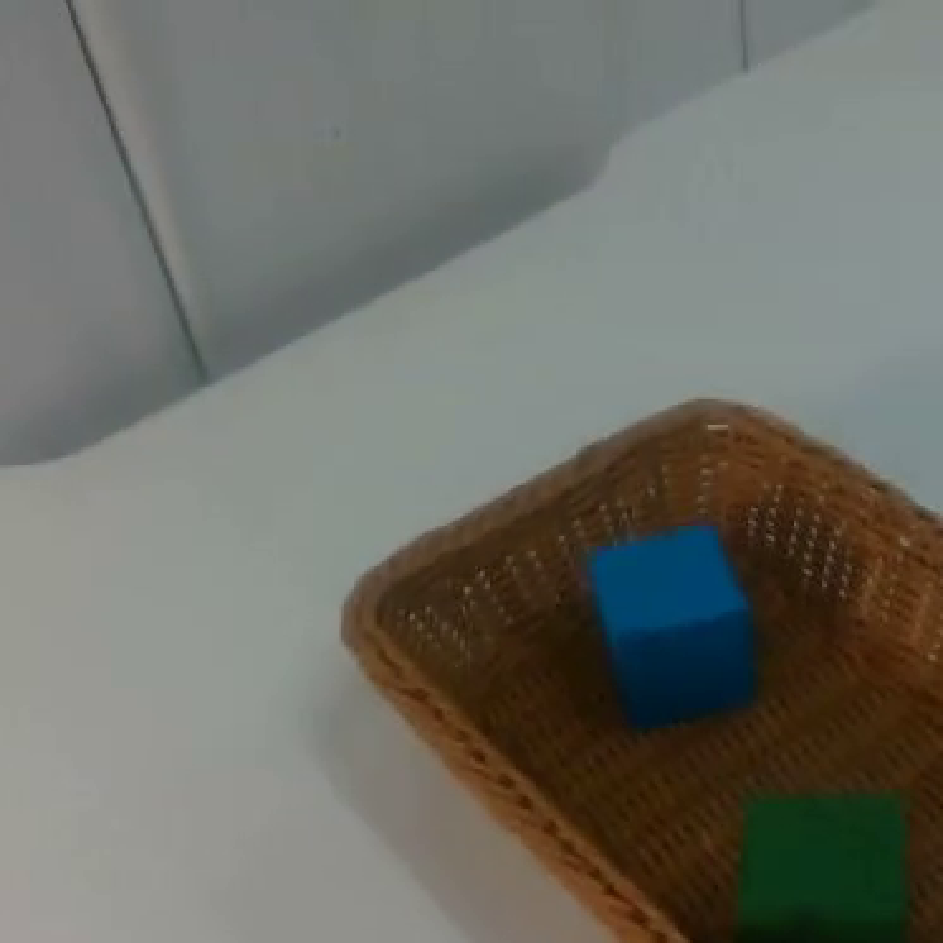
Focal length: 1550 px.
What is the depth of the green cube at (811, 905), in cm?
44.0
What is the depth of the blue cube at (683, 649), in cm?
57.0
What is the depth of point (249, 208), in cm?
79.3
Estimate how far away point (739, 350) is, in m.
0.77
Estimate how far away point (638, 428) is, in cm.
62.0
